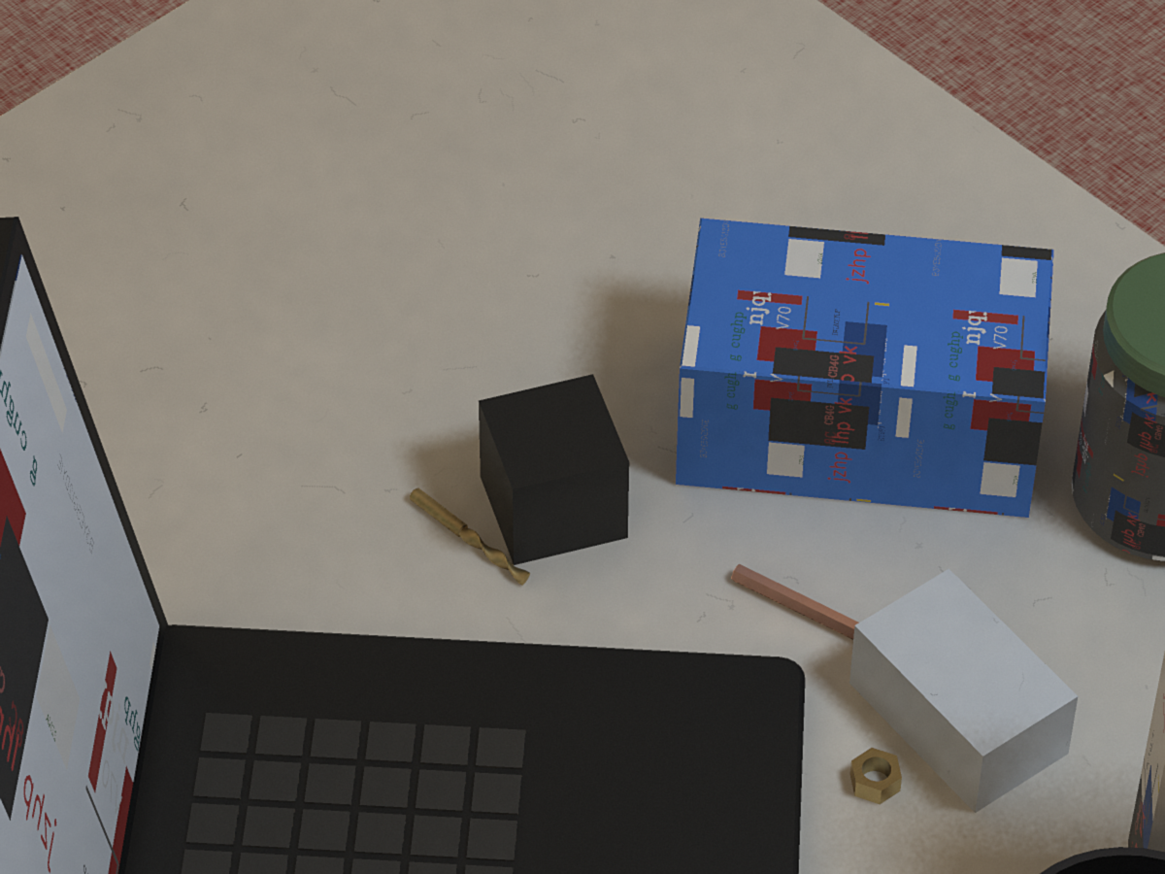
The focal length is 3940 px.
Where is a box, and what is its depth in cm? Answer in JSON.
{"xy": [864, 367], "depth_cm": 139.7}
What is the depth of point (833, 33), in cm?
160.1
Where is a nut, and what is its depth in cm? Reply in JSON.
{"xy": [878, 764], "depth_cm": 136.2}
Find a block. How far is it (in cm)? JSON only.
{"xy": [962, 689], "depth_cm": 134.6}
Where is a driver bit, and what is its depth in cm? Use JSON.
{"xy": [794, 600], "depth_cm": 140.6}
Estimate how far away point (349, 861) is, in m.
1.326
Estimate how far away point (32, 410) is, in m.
1.239
